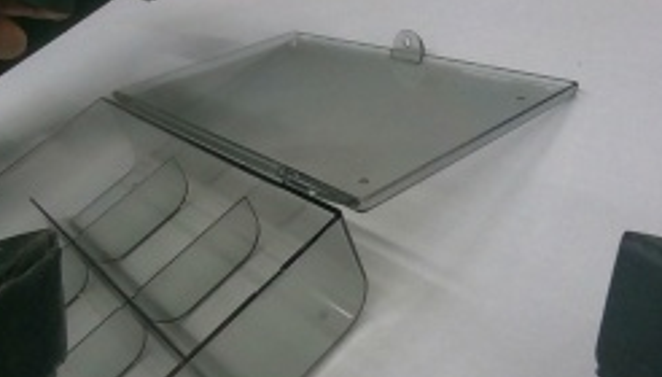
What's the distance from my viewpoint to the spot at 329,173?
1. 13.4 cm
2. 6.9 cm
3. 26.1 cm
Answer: 3
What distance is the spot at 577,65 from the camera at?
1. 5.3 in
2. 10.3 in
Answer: 2
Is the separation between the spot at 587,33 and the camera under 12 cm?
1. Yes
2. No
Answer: 2
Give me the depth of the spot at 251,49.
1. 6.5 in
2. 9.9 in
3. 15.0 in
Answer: 3
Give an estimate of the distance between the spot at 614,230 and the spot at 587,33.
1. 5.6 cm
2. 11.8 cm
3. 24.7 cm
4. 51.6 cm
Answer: 2
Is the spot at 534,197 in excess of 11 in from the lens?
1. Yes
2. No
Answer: 2
